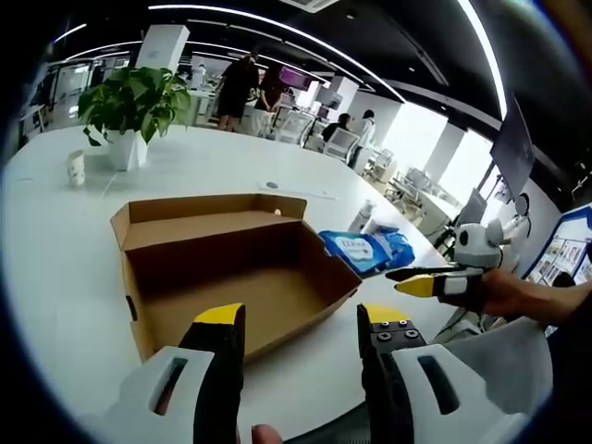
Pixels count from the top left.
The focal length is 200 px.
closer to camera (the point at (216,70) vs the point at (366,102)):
The point at (216,70)
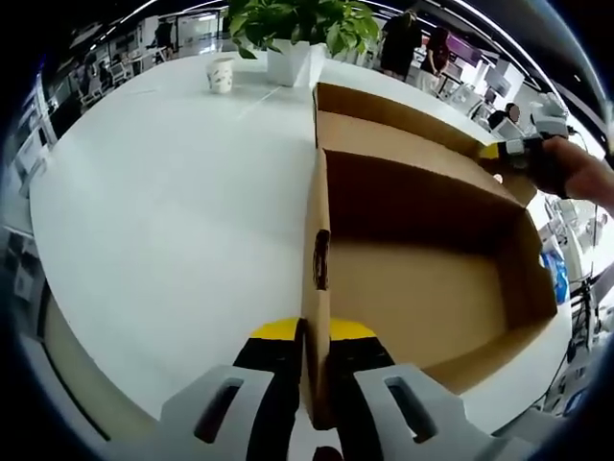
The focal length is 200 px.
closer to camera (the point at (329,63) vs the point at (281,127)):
The point at (281,127)
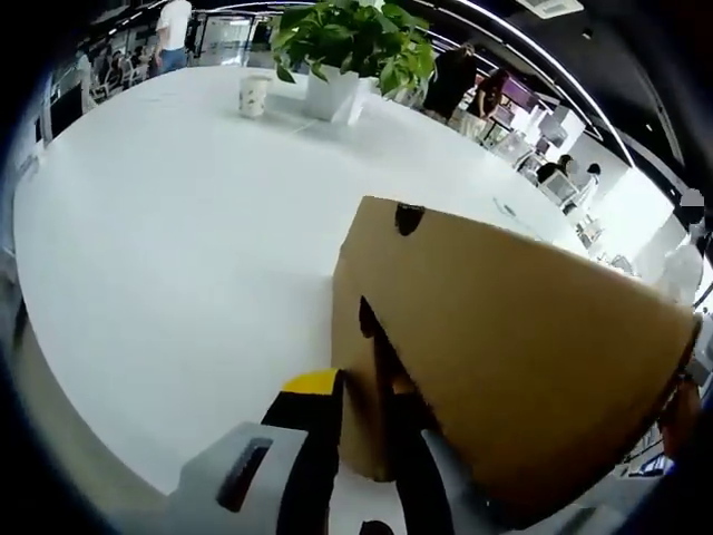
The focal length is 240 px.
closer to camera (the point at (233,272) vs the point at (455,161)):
The point at (233,272)
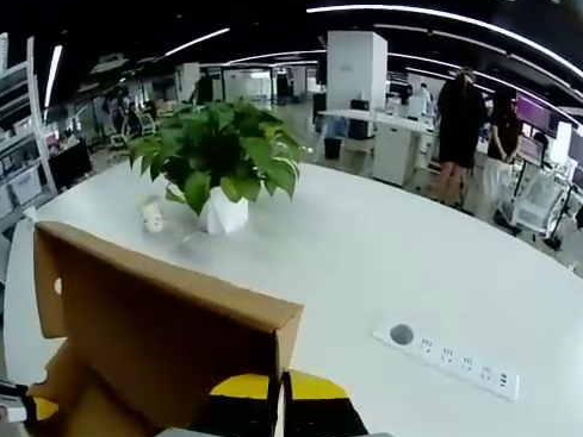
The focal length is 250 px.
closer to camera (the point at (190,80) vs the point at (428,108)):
The point at (428,108)
